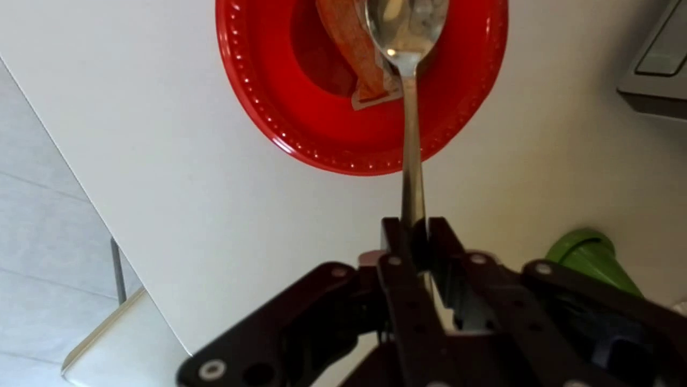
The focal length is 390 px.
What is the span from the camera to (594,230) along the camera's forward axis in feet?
1.12

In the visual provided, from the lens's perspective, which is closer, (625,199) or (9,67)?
(9,67)

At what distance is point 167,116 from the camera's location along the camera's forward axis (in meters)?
0.23

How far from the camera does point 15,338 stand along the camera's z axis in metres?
0.99

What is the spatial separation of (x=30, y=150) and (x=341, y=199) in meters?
0.89

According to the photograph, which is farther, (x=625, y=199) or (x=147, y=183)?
(x=625, y=199)

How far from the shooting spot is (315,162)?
20.4 centimetres

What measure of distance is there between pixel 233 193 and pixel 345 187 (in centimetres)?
7.4

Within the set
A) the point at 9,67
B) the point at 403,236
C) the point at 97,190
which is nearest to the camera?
the point at 403,236

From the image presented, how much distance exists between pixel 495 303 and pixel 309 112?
0.14m

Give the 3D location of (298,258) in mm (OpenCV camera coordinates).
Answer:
(-34, 45, 279)

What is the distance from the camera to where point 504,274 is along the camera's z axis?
0.393 feet

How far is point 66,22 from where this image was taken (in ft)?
0.65

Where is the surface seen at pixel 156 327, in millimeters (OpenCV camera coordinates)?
(-258, 178, 534)

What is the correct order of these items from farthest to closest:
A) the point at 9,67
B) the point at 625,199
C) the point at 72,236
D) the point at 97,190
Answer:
the point at 72,236 > the point at 625,199 > the point at 97,190 > the point at 9,67

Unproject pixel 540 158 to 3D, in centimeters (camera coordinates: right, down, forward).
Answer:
(14.7, -2.9, 30.0)

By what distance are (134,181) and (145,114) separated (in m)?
0.04

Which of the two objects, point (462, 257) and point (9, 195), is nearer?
point (462, 257)

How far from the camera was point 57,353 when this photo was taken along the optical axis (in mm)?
1031

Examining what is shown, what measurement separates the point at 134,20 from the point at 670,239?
0.47 meters

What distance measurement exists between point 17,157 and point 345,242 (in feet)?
2.96

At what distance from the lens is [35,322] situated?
0.98m

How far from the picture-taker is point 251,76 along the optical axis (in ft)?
0.61
